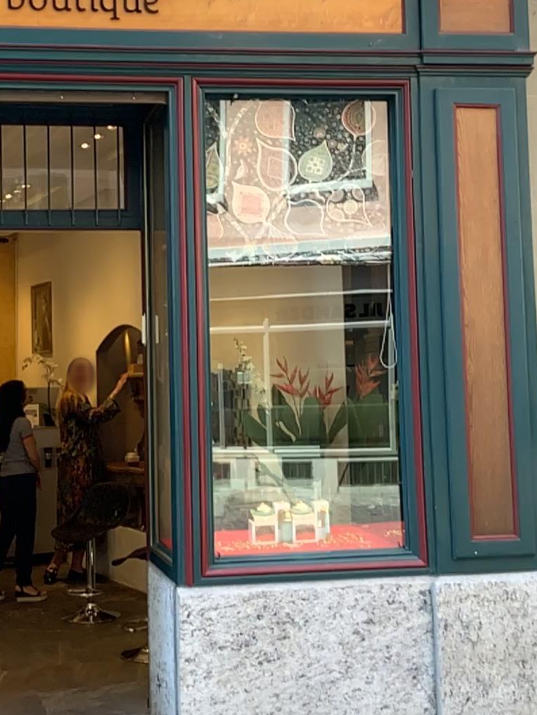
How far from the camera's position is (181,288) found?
15.4ft

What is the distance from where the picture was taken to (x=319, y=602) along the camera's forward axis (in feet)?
15.4

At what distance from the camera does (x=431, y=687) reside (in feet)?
15.6

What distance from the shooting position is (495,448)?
4858 mm

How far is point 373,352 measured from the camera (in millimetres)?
5021

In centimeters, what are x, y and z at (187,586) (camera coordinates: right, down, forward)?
(-33, 93, 471)

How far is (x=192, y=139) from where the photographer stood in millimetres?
4715

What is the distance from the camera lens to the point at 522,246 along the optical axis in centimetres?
490

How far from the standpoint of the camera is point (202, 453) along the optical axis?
15.5ft

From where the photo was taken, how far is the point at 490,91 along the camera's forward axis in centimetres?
489

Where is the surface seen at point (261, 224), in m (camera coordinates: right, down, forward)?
(-0.03, -0.57, 4.90)

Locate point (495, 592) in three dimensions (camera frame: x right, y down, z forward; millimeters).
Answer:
(940, 969, 4829)
